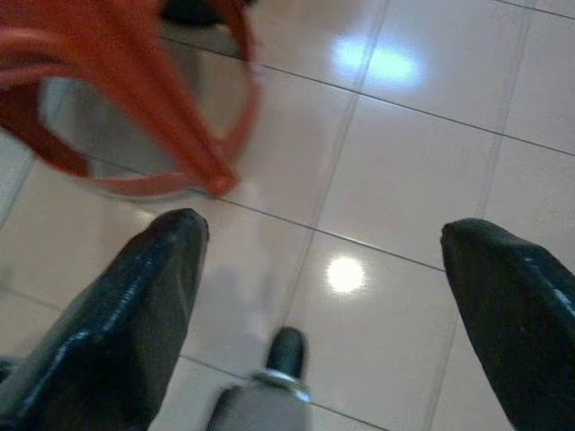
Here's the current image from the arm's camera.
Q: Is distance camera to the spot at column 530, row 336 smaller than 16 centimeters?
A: Yes.
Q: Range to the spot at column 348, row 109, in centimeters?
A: It's roughly 76.4 centimeters from the lens.
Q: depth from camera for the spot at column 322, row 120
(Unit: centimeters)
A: I'd say 75.7 centimeters.
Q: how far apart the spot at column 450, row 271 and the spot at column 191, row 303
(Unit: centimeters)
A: It comes to 6.9 centimeters.
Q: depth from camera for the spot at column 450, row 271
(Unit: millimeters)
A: Estimated at 100 millimeters.
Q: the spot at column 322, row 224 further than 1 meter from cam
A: No.
